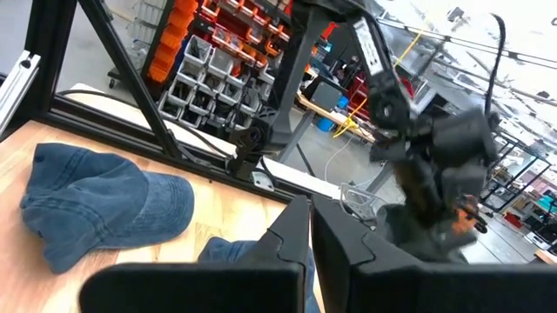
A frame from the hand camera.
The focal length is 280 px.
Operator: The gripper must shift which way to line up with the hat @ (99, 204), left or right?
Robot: left
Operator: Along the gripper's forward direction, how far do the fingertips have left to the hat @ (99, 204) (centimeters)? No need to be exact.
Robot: ~17 centimeters
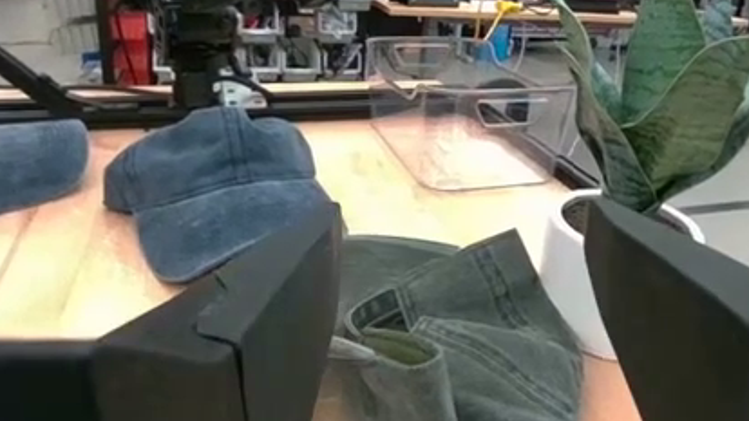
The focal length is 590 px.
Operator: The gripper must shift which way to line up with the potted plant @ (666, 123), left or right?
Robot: right
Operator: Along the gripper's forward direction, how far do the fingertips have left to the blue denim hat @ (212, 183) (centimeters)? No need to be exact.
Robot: ~31 centimeters
